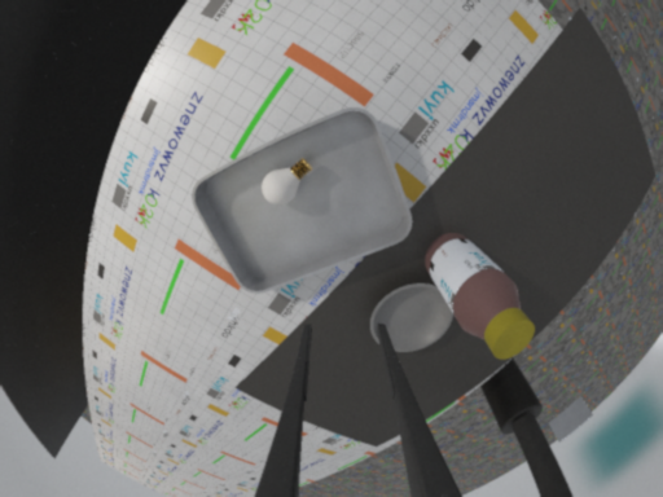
| the tray located at 323,207 observed depth | 219 millimetres |
| dist the bowl located at 412,316 to the bottle located at 479,294 | 113 millimetres |
| true distance the spot at pixel 200,140 to the tray located at 323,207 | 118 millimetres |
| the bowl located at 412,316 depth value | 260 millimetres |
| the bottle located at 479,294 vs the bulb located at 284,183 closest | the bottle |
